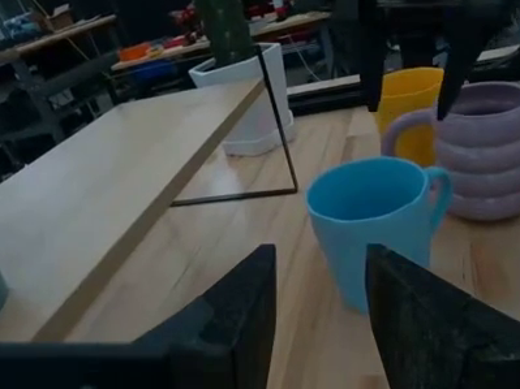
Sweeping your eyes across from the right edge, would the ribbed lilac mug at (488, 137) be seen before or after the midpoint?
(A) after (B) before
(B)
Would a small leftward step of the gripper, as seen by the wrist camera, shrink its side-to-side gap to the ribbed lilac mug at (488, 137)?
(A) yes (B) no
(B)
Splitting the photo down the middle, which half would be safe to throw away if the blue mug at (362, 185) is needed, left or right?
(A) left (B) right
(A)
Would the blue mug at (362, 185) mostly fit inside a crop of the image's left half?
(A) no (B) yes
(A)
